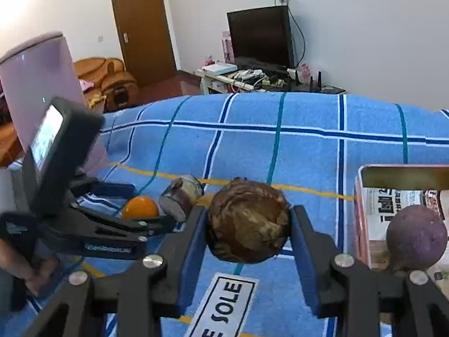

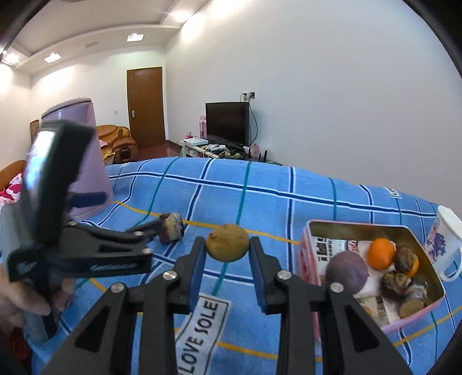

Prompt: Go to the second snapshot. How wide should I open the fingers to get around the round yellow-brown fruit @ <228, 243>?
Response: 2.8 cm.

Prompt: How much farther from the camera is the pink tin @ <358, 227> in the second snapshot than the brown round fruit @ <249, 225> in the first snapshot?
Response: 8.5 cm.

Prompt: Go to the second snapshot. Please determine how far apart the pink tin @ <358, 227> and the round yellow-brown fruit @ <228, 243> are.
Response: 19.9 cm.

